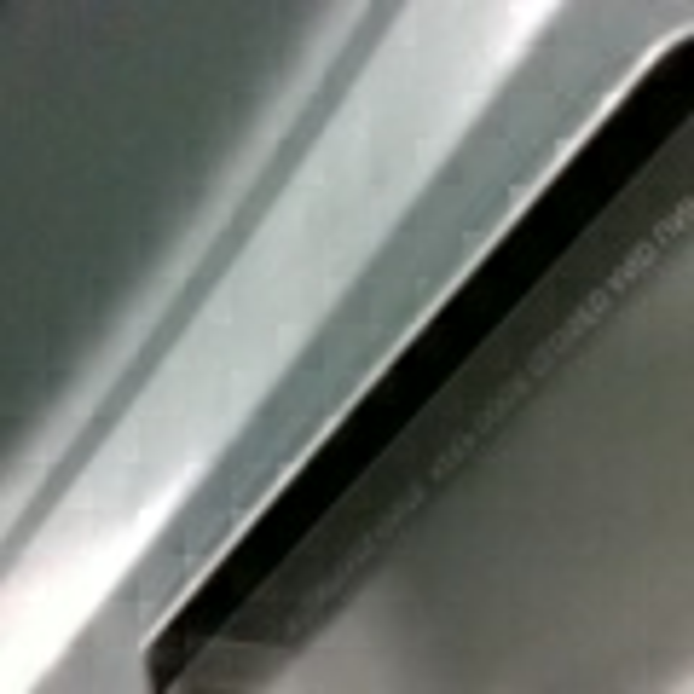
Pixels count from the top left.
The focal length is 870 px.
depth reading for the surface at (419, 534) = 191 millimetres
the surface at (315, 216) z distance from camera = 108 millimetres
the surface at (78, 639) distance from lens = 128 millimetres
